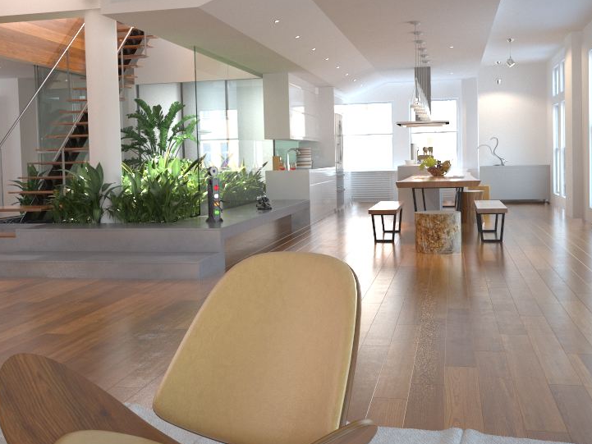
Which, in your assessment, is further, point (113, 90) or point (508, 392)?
point (113, 90)

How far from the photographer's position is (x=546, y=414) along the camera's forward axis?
110 inches

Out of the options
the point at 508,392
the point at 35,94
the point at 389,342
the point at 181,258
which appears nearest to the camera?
the point at 508,392

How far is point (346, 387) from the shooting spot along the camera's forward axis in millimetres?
1673

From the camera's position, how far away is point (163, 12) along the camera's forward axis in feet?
20.2

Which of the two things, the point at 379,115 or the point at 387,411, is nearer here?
the point at 387,411

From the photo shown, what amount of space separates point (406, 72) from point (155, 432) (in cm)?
1235

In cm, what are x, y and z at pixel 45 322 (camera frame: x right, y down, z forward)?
(-158, 63, 459)

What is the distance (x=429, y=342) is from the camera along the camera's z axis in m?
3.89

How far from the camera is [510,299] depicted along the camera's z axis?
4.98 m

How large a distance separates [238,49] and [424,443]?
21.5ft

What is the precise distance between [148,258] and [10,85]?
6.26 m

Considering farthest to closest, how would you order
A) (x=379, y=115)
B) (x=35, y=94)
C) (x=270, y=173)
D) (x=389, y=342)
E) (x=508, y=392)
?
(x=379, y=115) > (x=270, y=173) > (x=35, y=94) > (x=389, y=342) > (x=508, y=392)

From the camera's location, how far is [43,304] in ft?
16.9

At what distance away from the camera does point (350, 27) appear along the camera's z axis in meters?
8.58

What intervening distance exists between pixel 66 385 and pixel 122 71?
27.0 feet

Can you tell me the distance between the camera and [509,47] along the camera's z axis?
38.9 feet

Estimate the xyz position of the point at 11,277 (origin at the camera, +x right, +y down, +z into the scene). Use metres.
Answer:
(-2.52, 0.49, 6.42)

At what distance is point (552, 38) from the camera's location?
36.2 feet

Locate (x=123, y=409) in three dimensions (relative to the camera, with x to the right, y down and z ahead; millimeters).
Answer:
(-439, 478, 1865)

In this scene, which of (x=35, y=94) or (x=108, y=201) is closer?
(x=108, y=201)

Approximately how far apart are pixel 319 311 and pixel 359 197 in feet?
45.7

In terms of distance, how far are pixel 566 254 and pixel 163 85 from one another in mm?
7224
